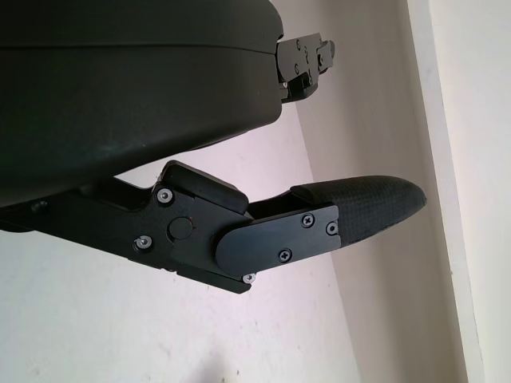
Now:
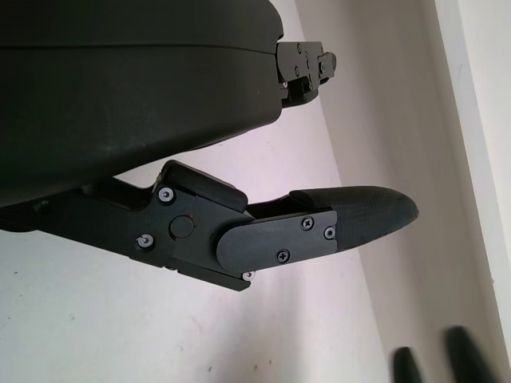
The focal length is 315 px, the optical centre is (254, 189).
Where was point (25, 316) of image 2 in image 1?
out of view
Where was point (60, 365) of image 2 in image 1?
out of view
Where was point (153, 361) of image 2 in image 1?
out of view
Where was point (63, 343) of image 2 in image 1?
out of view
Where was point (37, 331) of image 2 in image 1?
out of view
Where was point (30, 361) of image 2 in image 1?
out of view
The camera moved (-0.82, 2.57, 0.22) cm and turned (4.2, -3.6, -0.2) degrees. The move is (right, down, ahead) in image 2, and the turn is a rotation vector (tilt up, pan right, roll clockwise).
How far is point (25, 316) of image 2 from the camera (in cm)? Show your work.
In image 1: out of view, so can't triangulate
Estimated depth ≈ 9.3 cm
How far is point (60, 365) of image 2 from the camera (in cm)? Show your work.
In image 1: out of view, so can't triangulate
Estimated depth ≈ 9.8 cm
